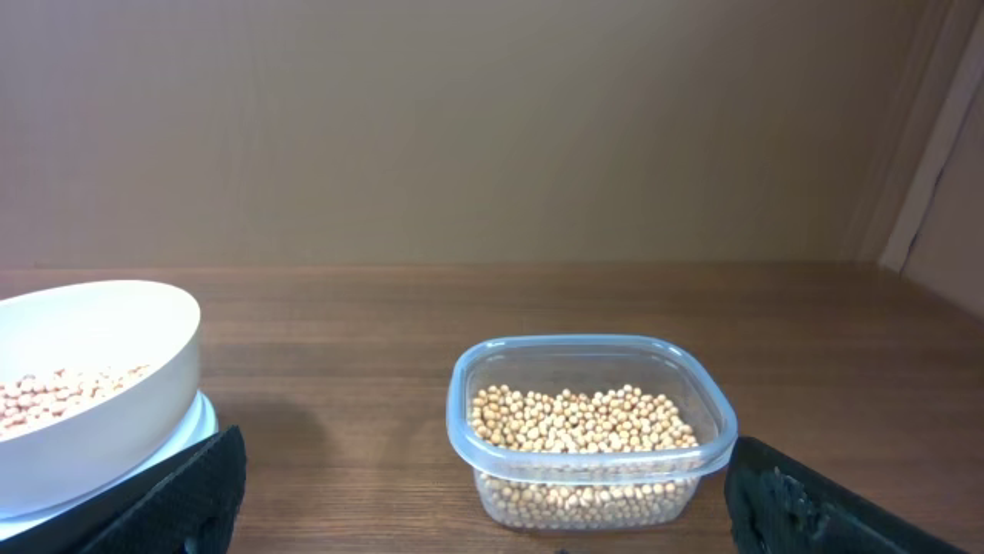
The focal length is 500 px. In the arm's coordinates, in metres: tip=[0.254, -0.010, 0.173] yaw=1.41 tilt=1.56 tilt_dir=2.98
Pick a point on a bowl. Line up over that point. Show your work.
Bowl: at (565, 491)
Where the gripper would land: below the picture
Error right in the picture ≈ 0.042 m
Error up in the picture ≈ 0.118 m
Picture right, in the arm's axes = (cos(yaw), sin(yaw)) = (cos(1.41), sin(1.41)) = (0.160, 0.987)
Picture up, in the arm's axes = (-sin(yaw), cos(yaw)) = (-0.987, 0.160)
Move = error right · picture right + error up · picture up = 0.042 · (0.160, 0.987) + 0.118 · (-0.987, 0.160) = (-0.110, 0.060) m
New position = tip + move = (0.254, -0.010) + (-0.110, 0.060) = (0.144, 0.050) m
Distance to move = √((-0.110)² + 0.060²) = 0.125 m
Lined up to begin with (within 0.02 m)? 0.125 ≥ 0.02, so no
